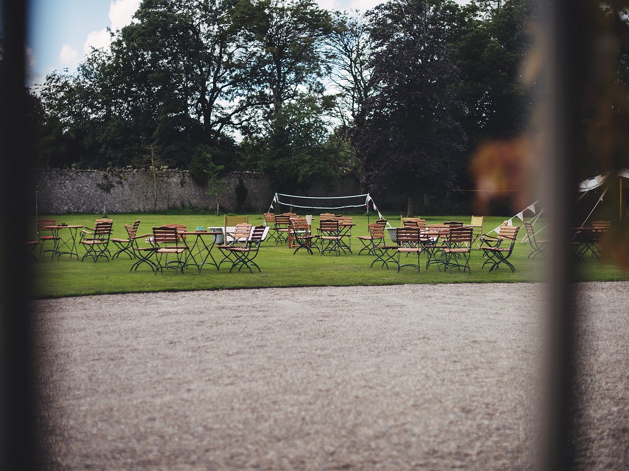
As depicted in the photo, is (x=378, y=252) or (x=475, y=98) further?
(x=475, y=98)

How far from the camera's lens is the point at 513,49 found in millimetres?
33567

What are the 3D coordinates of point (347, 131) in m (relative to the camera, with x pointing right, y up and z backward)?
(1.97, 6.16, -35.04)

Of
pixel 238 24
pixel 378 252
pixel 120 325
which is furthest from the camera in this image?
pixel 238 24

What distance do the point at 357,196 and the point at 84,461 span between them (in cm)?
3141

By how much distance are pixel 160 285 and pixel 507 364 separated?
6.33 m

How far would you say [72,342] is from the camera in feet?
19.2

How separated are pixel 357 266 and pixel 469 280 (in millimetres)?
2712

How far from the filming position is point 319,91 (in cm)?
3994

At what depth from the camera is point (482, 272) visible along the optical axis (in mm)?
11745

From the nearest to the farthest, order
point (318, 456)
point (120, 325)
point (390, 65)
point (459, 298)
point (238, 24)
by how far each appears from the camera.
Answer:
point (318, 456)
point (120, 325)
point (459, 298)
point (390, 65)
point (238, 24)

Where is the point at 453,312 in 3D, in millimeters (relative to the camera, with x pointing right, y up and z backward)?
(1763, -980, -7523)

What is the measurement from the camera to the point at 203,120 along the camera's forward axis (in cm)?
4199

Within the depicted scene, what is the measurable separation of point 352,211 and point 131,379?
3530cm

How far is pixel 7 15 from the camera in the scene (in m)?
0.88

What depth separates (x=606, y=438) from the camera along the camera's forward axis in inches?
135

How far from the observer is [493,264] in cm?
1242

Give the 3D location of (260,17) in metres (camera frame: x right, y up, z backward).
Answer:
(-3.54, 14.41, -39.21)

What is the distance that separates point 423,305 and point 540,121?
7.32m

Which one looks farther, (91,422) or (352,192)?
(352,192)

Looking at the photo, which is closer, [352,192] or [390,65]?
[390,65]

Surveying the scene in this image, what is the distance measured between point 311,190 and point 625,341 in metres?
33.5

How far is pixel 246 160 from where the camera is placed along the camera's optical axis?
141 feet
